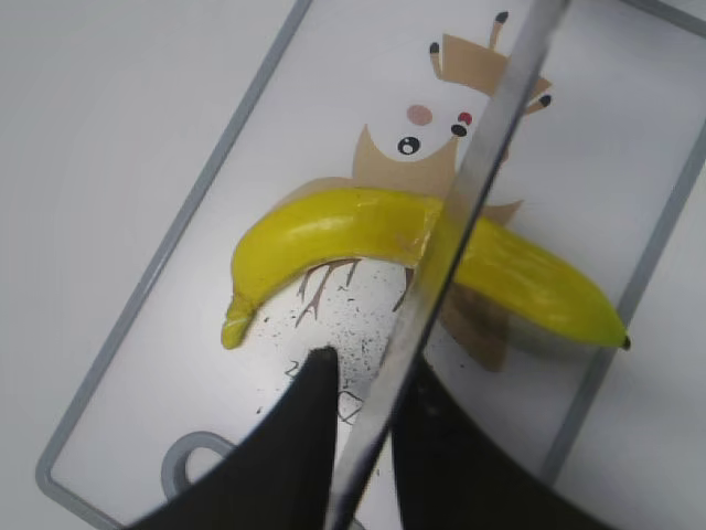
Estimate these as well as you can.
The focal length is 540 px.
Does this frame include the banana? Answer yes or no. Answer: yes
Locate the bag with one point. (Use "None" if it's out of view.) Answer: None
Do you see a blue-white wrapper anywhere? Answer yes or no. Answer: no
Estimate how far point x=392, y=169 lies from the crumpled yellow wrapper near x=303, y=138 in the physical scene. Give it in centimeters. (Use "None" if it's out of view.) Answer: None
